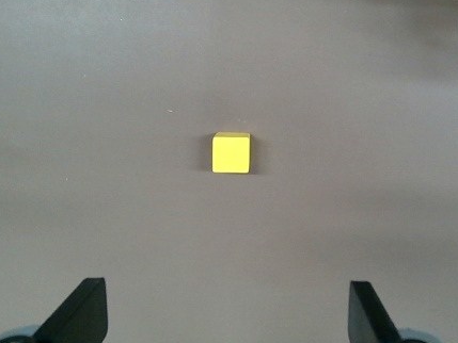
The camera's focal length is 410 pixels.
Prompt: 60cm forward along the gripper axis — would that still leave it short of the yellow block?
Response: nope

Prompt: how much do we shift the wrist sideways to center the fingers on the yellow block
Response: 2.3cm left

